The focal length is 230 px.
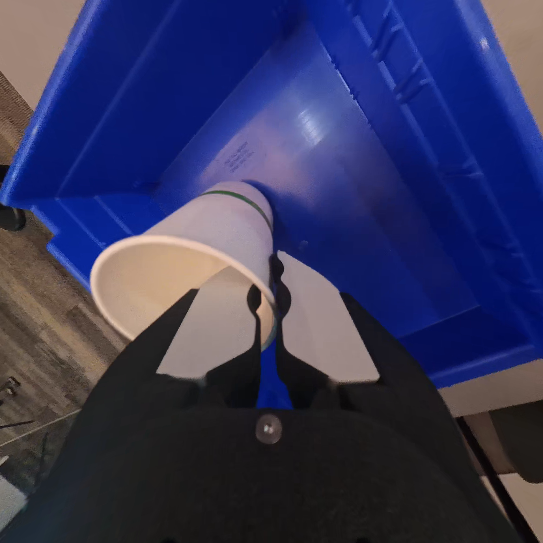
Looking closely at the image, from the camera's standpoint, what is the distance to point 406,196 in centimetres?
17.7

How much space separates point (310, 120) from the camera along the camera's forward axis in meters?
0.17

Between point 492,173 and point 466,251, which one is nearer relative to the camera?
point 492,173

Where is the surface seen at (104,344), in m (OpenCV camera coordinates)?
(-1.119, 0.489, 1.529)

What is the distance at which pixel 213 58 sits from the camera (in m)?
0.14

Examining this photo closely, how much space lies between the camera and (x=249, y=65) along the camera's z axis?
0.16 meters

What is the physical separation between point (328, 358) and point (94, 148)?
0.18 m

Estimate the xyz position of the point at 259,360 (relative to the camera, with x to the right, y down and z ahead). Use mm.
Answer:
(-4, 30, 77)

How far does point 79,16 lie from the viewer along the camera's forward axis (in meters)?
0.09

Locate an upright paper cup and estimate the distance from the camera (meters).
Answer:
(212, 235), 0.095 meters

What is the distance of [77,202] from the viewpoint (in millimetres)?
163

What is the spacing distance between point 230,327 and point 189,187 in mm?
174

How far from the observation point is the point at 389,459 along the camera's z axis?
1.77 inches

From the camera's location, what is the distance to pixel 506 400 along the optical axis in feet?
0.75

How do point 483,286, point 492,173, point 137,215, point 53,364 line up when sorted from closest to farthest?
point 492,173 < point 483,286 < point 137,215 < point 53,364

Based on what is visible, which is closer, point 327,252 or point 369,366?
point 369,366

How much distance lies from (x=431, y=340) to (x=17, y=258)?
80.95 inches

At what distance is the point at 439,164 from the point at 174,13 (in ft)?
0.49
